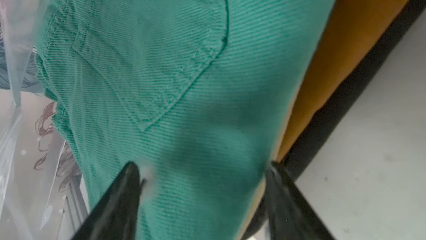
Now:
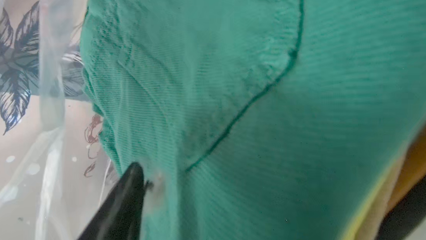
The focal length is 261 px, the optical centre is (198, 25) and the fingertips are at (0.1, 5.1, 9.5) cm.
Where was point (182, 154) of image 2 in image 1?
[139, 120]
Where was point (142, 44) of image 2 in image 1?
[96, 31]
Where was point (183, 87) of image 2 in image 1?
[133, 67]
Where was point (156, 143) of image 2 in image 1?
[108, 117]
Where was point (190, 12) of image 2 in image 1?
[142, 4]
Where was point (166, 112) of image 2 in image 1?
[118, 89]
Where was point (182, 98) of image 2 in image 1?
[133, 76]
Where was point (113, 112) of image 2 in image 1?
[67, 94]
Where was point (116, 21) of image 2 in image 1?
[71, 9]
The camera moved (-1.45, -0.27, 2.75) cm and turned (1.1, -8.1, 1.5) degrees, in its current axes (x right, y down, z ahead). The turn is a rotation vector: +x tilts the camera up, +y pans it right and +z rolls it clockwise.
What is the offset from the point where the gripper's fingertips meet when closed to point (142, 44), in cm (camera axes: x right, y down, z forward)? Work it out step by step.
Match in image 1: (96, 31)
Lens distortion: small
With the camera's turn undone = (96, 31) rotated by (-1.1, 8.1, -1.5) degrees = (137, 38)
Parallax in y = 38 - 44 = -6 px, too small to triangulate
Depth by eye ~ 15.1 cm
Right of the camera = (x - centre x) * depth / focal length = (142 - 198) * 15.1 / 261 = -3.2 cm
Down from the camera = (y - centre y) * depth / focal length = (44 - 25) * 15.1 / 261 = 1.1 cm
Offset = (right, down, depth) - fingertips = (-3.2, 1.1, 15.1) - (0.1, 5.1, 9.5) = (-3.3, -4.0, 5.6) cm
Would the fingertips close on that exact spot? no
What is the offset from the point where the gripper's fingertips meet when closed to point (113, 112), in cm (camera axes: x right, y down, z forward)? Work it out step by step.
Match in image 1: (67, 94)
Lens distortion: small, but non-square pixels can throw off triangulation
Depth by eye ~ 16.8 cm
Right of the camera ~ -5.5 cm
Down from the camera ~ 5.2 cm
Offset = (right, down, depth) - fingertips = (-5.5, 5.2, 16.8) - (0.1, 5.1, 9.5) = (-5.6, 0.1, 7.3) cm
Would the fingertips close on that exact spot? no
